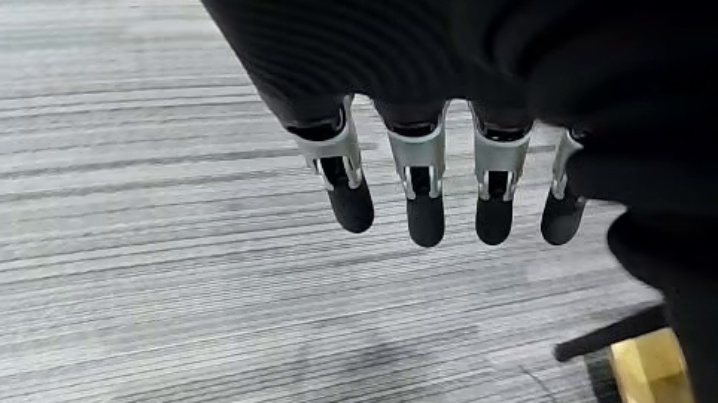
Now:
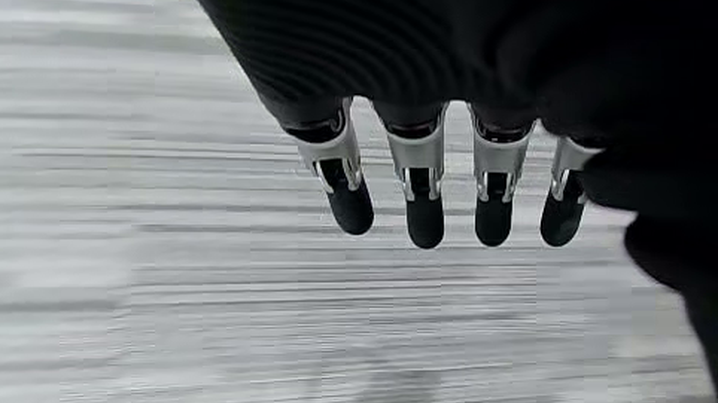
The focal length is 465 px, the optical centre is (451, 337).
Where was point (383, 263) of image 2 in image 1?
[276, 209]
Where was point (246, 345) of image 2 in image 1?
[133, 312]
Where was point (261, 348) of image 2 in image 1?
[150, 313]
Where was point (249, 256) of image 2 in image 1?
[121, 215]
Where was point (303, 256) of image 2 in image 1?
[183, 209]
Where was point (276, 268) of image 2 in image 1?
[154, 225]
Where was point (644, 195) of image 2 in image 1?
on the gripper
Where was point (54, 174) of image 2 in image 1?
out of view
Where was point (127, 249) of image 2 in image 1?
out of view
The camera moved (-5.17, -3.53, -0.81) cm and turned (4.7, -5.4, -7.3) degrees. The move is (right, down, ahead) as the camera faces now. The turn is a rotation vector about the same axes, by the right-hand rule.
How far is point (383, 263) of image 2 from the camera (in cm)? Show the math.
Same point in image 1: (276, 209)
Lens distortion: small
Corrected for the turn = (276, 209) rotated by (-4.7, 5.4, 7.3) degrees = (342, 235)
Disparity in x = 342 - 383 = -41 px
Pixels from centre = 342 - 451 = -109 px
Depth = (focal length * move right - pixels from centre * move ahead) / disparity = (465 * (-5.17) - (-109) * (-0.81)) / (-41) = (-2404.05 - 88.29) / (-41) = -2492.34 / (-41) = 60.8 cm
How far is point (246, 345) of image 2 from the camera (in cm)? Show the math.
Same point in image 1: (133, 312)
Lens distortion: small
Corrected for the turn = (133, 312) rotated by (-4.7, 5.4, 7.3) degrees = (198, 315)
Disparity in x = 198 - 246 = -48 px
Pixels from centre = 198 - 451 = -253 px
Depth = (focal length * move right - pixels from centre * move ahead) / disparity = (465 * (-5.17) - (-253) * (-0.81)) / (-48) = (-2404.05 - 204.93) / (-48) = -2608.98 / (-48) = 54.4 cm
